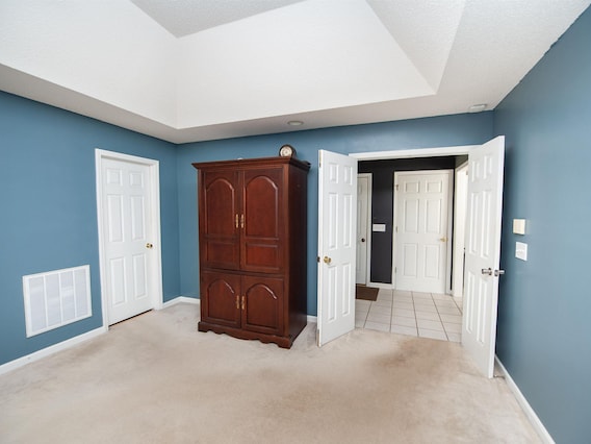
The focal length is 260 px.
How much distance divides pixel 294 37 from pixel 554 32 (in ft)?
5.62

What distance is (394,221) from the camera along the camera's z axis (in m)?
4.66

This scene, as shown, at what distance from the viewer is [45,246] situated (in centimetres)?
258

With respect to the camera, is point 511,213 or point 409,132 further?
point 409,132

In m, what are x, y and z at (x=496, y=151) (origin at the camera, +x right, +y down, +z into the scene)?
(1.61, -0.56, 2.09)

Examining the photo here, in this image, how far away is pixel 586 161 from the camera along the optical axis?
1326 millimetres

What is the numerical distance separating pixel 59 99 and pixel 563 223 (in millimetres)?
3952

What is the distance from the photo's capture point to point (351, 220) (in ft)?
10.1

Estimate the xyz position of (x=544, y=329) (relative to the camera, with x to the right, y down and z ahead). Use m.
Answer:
(1.59, 0.69, 1.66)

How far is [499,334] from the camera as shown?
2375 mm

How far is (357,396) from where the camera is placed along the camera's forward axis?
202 centimetres

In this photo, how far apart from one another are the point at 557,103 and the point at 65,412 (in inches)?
150

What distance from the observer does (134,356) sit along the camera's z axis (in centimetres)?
258

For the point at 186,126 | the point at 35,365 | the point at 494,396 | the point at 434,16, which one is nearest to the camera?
the point at 434,16

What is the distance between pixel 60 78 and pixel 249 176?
5.46 ft

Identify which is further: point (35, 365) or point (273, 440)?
point (35, 365)

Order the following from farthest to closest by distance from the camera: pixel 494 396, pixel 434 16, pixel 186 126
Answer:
1. pixel 186 126
2. pixel 494 396
3. pixel 434 16

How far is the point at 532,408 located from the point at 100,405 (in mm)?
3018

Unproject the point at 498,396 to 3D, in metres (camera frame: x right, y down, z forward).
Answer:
(1.55, 1.33, 1.99)

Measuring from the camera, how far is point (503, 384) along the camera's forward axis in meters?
2.13

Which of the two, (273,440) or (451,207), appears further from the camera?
(451,207)

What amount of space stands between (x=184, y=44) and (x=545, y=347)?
373cm

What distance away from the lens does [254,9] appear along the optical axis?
2124mm
